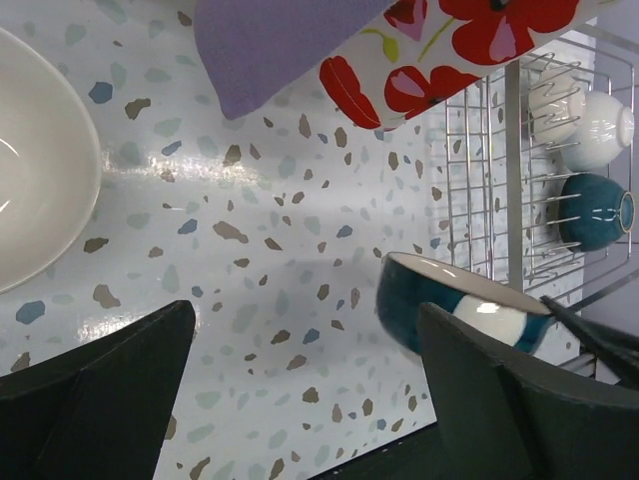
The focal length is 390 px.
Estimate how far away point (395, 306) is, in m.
0.24
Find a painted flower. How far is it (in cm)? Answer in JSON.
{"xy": [495, 34], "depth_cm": 17.1}
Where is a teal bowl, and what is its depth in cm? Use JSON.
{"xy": [597, 214], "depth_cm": 53.6}
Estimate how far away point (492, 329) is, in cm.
21.5
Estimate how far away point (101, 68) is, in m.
0.25
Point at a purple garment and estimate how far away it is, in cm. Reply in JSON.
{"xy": [256, 44], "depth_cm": 15.5}
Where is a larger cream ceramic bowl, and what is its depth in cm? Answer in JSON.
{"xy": [50, 145], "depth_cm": 19.1}
